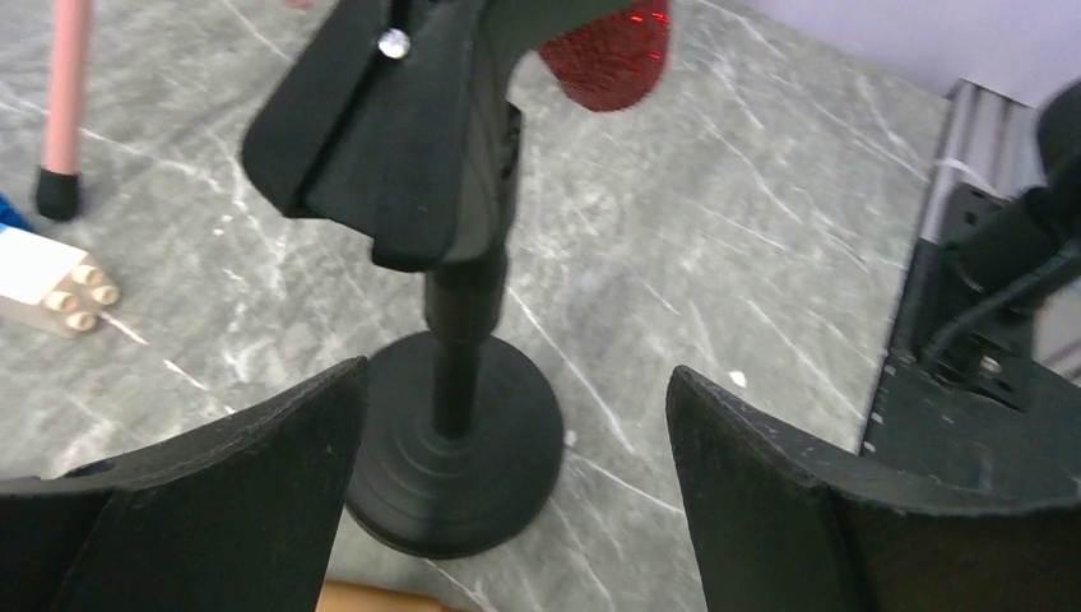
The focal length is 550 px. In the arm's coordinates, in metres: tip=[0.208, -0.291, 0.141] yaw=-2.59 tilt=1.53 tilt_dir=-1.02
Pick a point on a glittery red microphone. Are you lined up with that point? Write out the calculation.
Glittery red microphone: at (606, 58)
Going straight down, the gripper lands at: (483, 504)
Offset right in the image ~ 0.016 m
Offset up in the image ~ 0.071 m
Image right, in the arm's axes = (cos(yaw), sin(yaw)) = (cos(-2.59), sin(-2.59)) = (-0.852, -0.524)
Image up, in the arm's axes = (-sin(yaw), cos(yaw)) = (0.524, -0.852)
Move = offset right * image right + offset up * image up = 0.016 * (-0.852, -0.524) + 0.071 * (0.524, -0.852) = (0.024, -0.069) m
Target = tip + move = (0.208, -0.291) + (0.024, -0.069) = (0.232, -0.360) m
Distance to move = sqrt(0.024**2 + (-0.069)**2) = 0.073 m
Lined up (within 0.02 m)? 0.073 >= 0.02, so no
